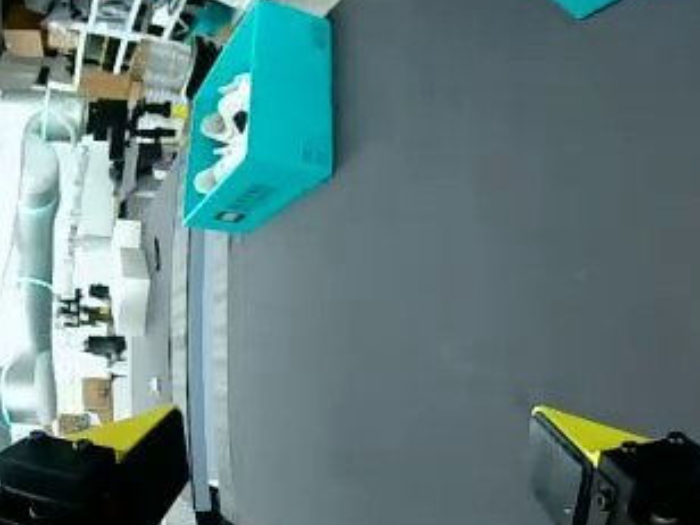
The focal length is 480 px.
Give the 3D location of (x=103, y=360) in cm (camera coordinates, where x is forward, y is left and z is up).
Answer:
(413.6, 239.0, -96.7)

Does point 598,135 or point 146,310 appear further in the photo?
point 146,310

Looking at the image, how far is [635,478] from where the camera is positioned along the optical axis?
0.201ft

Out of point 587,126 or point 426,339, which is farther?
point 426,339

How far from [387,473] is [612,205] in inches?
15.49

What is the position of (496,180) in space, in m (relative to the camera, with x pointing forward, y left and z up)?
(0.434, -0.139, 0.077)

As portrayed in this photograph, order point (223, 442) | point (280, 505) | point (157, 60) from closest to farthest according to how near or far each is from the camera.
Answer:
point (280, 505), point (223, 442), point (157, 60)

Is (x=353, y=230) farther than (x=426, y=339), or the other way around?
(x=353, y=230)

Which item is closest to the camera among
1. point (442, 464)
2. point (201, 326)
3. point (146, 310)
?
point (442, 464)

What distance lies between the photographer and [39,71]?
406.1 cm

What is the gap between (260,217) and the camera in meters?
0.873

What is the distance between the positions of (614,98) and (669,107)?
0.051m

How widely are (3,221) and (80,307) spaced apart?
10.765ft

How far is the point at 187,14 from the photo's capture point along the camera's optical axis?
11.781 feet

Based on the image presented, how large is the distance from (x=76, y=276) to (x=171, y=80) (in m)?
2.126

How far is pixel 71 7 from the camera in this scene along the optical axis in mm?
3063

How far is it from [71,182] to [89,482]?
476.0cm

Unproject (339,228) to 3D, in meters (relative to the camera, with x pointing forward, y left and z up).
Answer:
(0.670, 0.014, 0.048)

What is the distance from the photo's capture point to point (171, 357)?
1.564 meters

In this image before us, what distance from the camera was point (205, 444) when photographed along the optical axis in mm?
1352

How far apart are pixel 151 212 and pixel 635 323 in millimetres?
2277

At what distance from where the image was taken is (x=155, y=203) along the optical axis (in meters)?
2.114

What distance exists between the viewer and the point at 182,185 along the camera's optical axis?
1.658m
